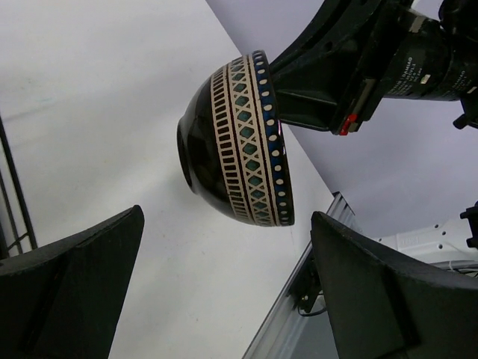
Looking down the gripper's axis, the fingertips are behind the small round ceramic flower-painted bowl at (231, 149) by 0.023 meters.
